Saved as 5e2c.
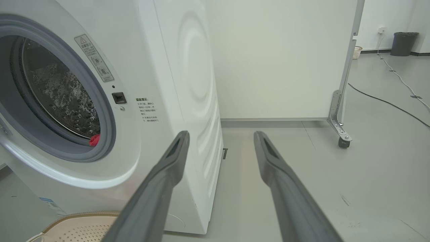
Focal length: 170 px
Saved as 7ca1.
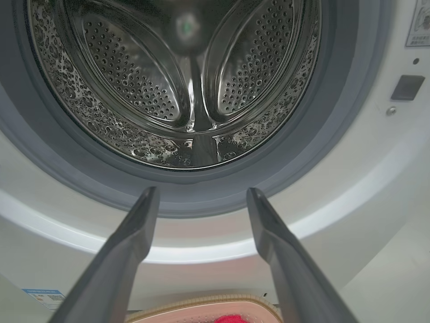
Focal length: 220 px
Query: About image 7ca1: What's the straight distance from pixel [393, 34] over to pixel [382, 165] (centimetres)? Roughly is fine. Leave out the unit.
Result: 12
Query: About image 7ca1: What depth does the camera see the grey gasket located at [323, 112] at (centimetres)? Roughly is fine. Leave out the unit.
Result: 21
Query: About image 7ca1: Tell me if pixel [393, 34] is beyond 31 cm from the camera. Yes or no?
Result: No
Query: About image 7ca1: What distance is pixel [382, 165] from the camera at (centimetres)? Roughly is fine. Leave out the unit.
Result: 23
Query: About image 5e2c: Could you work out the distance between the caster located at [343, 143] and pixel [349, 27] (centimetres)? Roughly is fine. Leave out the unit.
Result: 53
